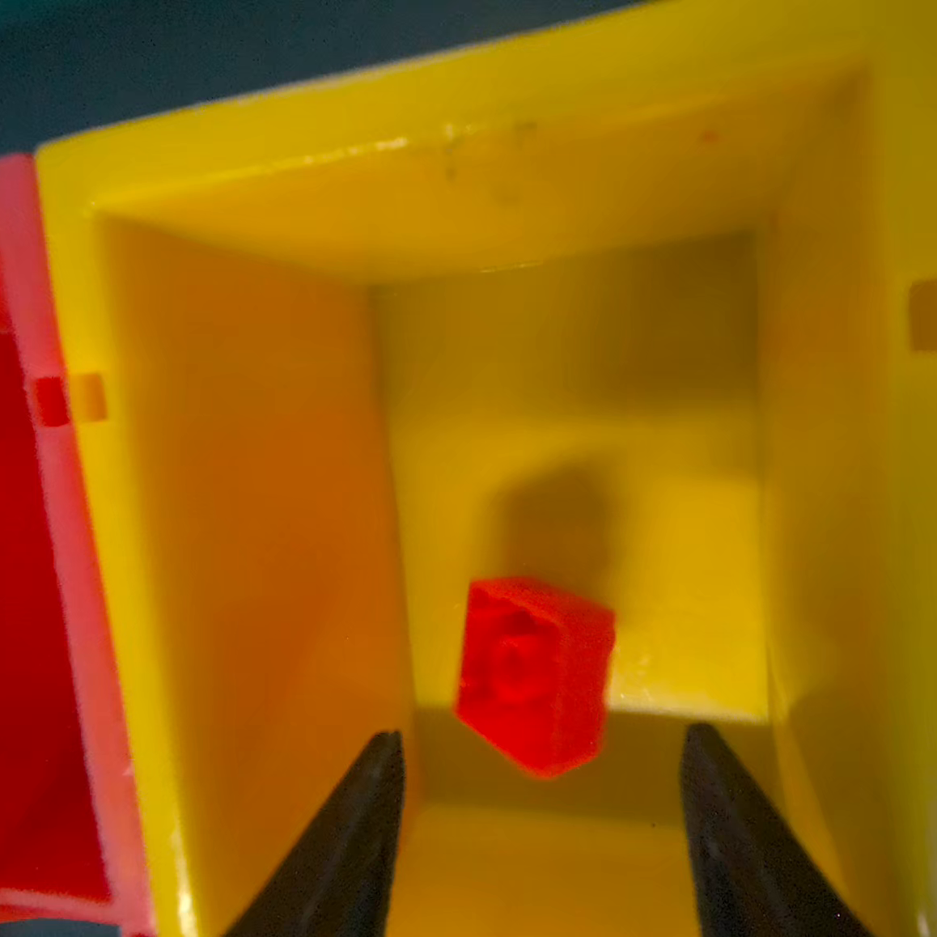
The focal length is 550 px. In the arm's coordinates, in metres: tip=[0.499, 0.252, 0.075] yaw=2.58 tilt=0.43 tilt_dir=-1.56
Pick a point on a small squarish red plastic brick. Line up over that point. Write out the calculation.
Small squarish red plastic brick: at (536, 672)
Going straight down, the gripper lands at: (568, 717)
Offset right in the image ≈ -0.007 m
Offset up in the image ≈ 0.007 m
Image right, in the arm's axes = (cos(yaw), sin(yaw)) = (cos(2.58), sin(2.58)) = (-0.846, 0.533)
Image up, in the arm's axes = (-sin(yaw), cos(yaw)) = (-0.533, -0.846)
Move = offset right · image right + offset up · image up = -0.007 · (-0.846, 0.533) + 0.007 · (-0.533, -0.846) = (0.002, -0.010) m
New position = tip + move = (0.499, 0.252) + (0.002, -0.010) = (0.501, 0.242) m
Distance to move = √(0.002² + (-0.010)²) = 0.010 m
Lined up before the move (within 0.02 m)? 0.010 < 0.02, so yes
